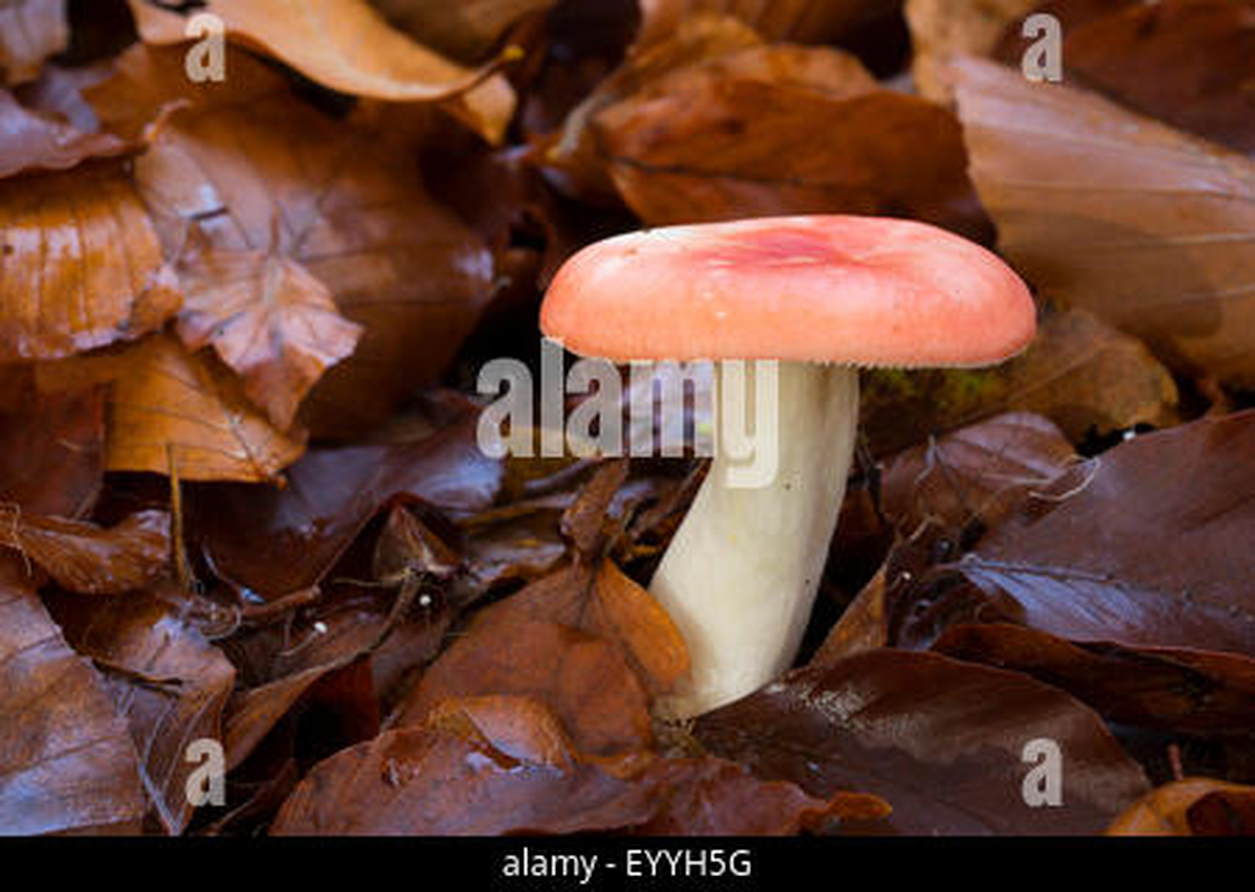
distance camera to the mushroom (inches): 7.7
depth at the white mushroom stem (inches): 9.3
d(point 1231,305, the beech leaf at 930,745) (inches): 4.3
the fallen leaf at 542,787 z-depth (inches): 8.1
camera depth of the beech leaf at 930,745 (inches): 8.4
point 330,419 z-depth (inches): 11.5
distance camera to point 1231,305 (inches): 11.1
